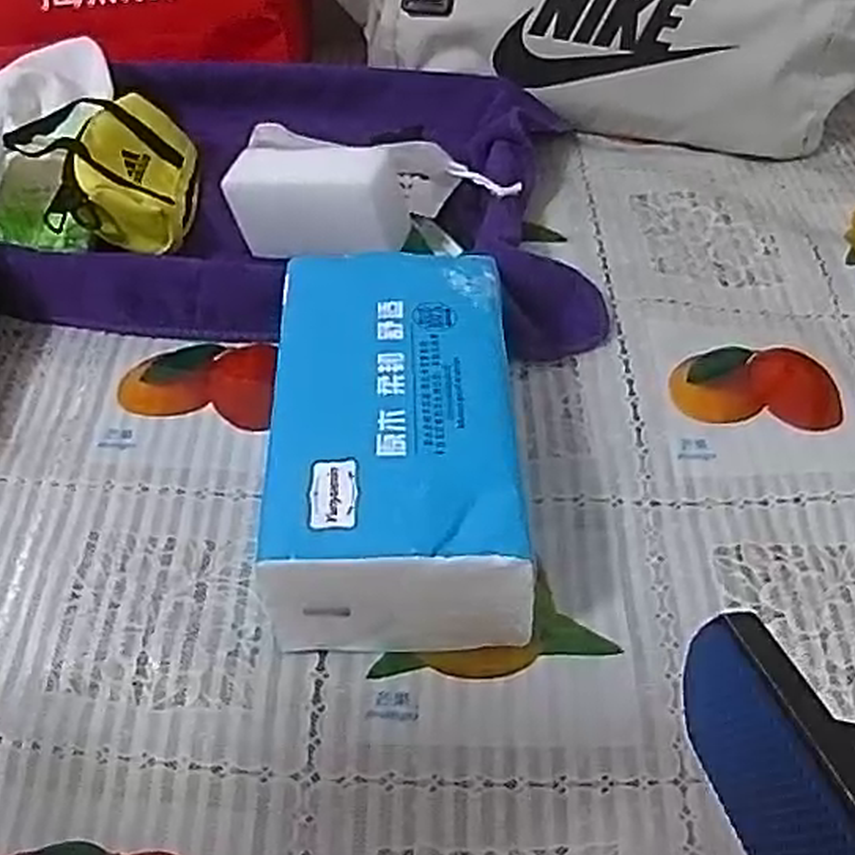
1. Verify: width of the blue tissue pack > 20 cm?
no
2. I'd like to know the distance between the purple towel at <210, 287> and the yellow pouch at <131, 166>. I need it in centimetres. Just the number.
11.0
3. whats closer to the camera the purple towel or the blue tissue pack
blue tissue pack
